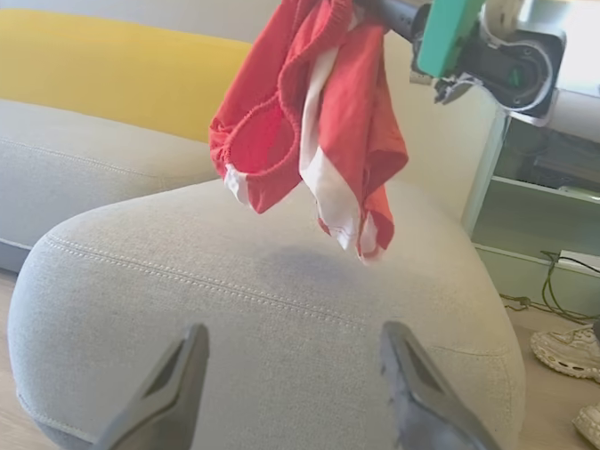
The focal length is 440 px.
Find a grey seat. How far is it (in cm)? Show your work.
Position in the image: (165, 261)
Opposite edges: (35, 248), (520, 424)
Size in pixels = sqrt((520 - 35)**2 + (424 - 248)**2) = 516 px
Actual size ~ 53.2 cm
Depth = focal length * actual size / size in pixels = 440 * 53.2 / 516 = 45.4 cm
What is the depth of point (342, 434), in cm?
41.5
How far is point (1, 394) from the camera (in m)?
0.693
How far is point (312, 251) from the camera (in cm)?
48.0
